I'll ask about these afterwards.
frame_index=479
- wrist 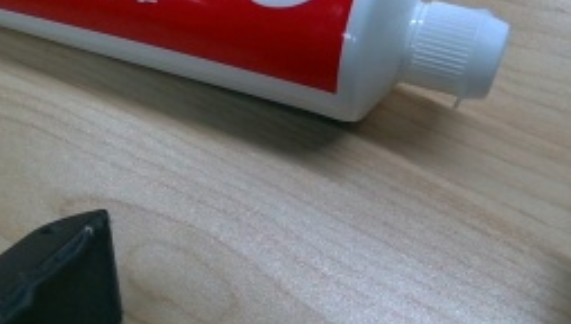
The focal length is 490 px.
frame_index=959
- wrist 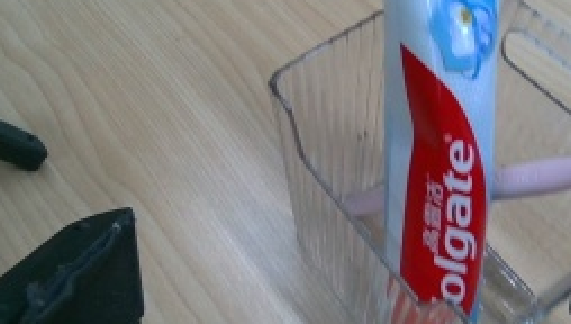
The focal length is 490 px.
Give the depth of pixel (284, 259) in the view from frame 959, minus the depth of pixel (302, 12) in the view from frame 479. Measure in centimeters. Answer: 15.1
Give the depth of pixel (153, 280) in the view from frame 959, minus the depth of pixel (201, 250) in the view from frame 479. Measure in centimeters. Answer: 13.7
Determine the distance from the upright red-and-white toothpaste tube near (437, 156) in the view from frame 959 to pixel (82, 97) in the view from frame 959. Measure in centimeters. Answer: 23.9
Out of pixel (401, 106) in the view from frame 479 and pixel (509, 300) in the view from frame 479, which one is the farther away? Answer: pixel (401, 106) in the view from frame 479
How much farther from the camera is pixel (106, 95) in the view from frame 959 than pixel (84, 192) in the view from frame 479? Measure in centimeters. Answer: 20.4
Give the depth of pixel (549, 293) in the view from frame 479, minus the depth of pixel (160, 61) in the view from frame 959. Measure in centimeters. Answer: -23.8
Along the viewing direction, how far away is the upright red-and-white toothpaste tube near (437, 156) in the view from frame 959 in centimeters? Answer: 16.2
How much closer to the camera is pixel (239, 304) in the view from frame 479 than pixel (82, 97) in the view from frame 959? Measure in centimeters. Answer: 21.9
